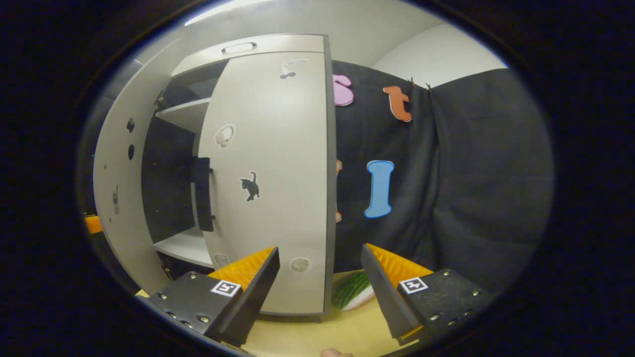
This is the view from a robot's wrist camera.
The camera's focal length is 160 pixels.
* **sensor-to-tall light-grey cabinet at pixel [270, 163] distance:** 26.3 centimeters
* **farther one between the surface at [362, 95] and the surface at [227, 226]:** the surface at [362, 95]
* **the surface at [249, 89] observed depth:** 24.6 centimeters
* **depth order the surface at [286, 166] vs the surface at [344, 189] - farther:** the surface at [344, 189]
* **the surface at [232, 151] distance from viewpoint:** 24.6 centimeters
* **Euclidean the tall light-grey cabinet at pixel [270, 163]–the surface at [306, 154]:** 6.5 centimeters
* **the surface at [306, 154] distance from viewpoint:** 27.6 centimeters
